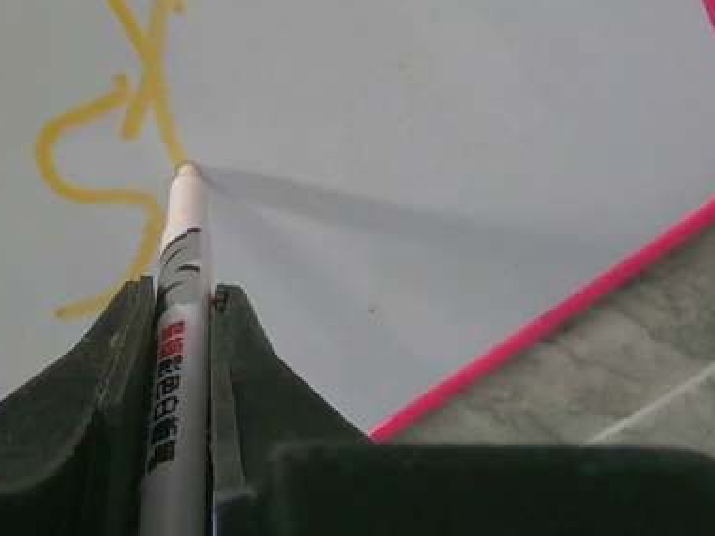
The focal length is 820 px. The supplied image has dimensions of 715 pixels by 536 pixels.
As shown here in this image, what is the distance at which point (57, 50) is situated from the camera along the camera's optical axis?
0.16 m

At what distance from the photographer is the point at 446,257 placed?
0.701ft

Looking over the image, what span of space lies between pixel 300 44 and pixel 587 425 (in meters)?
0.15

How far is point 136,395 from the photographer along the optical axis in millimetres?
102

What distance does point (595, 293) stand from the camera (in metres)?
0.24

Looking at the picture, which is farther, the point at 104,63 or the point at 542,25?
the point at 542,25

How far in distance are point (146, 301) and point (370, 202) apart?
0.261 feet

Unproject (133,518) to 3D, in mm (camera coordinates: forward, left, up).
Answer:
(91, 25, -28)

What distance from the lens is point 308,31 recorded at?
16.9 cm

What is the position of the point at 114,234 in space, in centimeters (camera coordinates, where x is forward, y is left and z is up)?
(18.3, 5.6, 0.7)

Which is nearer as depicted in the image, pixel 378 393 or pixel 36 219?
pixel 36 219

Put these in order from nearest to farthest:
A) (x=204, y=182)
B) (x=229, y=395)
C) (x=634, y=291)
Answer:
(x=229, y=395) < (x=204, y=182) < (x=634, y=291)

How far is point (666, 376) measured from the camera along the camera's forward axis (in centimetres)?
25.2

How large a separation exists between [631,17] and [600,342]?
0.10 meters

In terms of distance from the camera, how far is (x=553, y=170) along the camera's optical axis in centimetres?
20.7

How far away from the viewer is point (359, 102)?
181 mm

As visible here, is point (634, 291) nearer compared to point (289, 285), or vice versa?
point (289, 285)

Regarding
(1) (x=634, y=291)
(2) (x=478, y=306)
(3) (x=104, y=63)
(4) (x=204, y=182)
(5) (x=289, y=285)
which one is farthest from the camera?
(1) (x=634, y=291)

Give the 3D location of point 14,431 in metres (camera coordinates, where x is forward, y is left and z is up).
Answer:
(0.079, 0.034, -0.016)

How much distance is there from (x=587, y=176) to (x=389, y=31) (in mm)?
67

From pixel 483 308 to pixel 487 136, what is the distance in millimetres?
52

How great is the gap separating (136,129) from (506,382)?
142mm

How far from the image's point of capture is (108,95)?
0.16 metres
